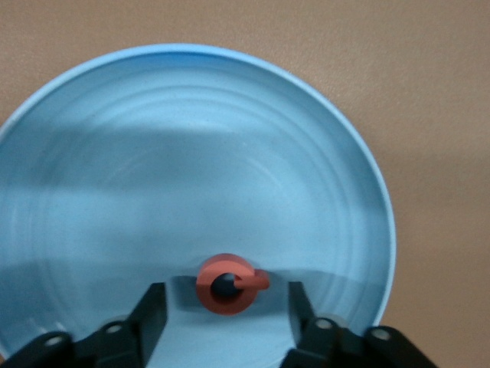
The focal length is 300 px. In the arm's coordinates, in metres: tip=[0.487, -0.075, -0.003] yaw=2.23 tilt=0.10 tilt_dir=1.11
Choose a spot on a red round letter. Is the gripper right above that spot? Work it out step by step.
Red round letter: at (227, 284)
Spot straight below the gripper: (227, 293)
Gap right in the picture ~ 0.000 m
Gap up in the picture ~ 0.008 m
Picture right, in the arm's axes = (cos(yaw), sin(yaw)) = (cos(2.23), sin(2.23)) = (-0.612, 0.790)
Picture up, in the arm's axes = (-sin(yaw), cos(yaw)) = (-0.790, -0.612)
Move = gap right * picture right + gap up * picture up = 0.000 * (-0.612, 0.790) + 0.008 * (-0.790, -0.612) = (-0.006, -0.005) m
Goal = tip + move = (0.487, -0.075) + (-0.006, -0.005) = (0.481, -0.080) m
Length of the move = sqrt((-0.006)**2 + (-0.005)**2) = 0.008 m
Lined up (within 0.02 m)? 0.008 < 0.02, so yes
